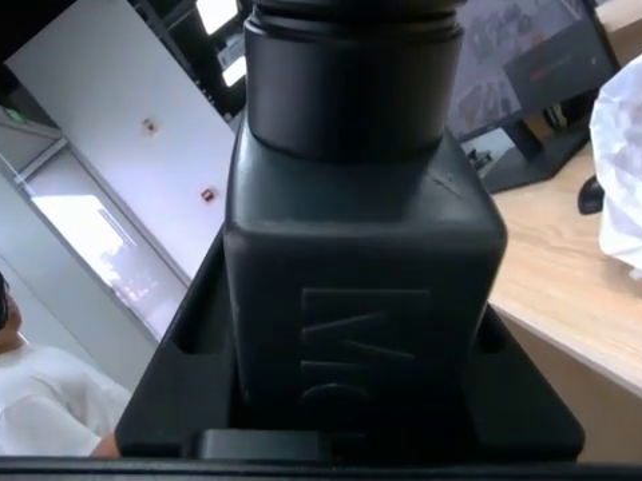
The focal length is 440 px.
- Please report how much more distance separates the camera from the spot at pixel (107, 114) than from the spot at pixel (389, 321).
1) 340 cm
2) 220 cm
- 1)
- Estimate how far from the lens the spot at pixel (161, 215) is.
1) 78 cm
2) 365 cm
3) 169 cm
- 2)
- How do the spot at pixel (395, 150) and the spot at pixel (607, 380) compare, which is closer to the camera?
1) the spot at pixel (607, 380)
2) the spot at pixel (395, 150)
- 2)
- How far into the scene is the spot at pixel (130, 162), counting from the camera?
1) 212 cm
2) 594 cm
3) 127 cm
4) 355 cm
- 4)
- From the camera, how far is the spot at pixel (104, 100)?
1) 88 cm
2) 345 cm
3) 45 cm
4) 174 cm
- 2)
